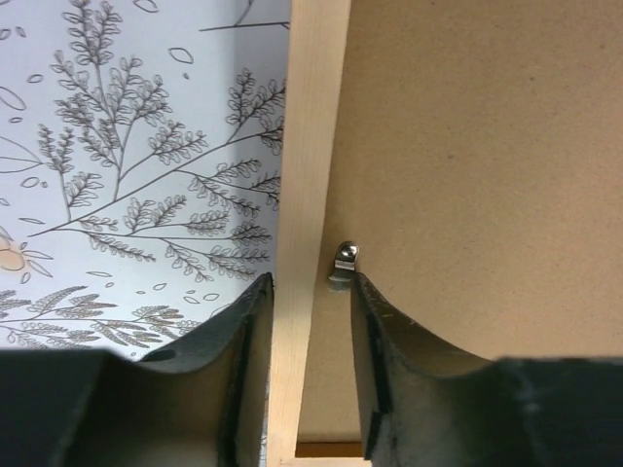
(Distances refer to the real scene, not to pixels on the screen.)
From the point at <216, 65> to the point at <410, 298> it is 11.8 cm.
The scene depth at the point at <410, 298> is 16.6 cm.
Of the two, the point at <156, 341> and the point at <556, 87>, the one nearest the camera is the point at <556, 87>.
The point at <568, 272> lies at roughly 16.3 cm from the camera.
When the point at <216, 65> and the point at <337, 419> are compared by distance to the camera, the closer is the point at <216, 65>.
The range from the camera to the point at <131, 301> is 16.2 cm.
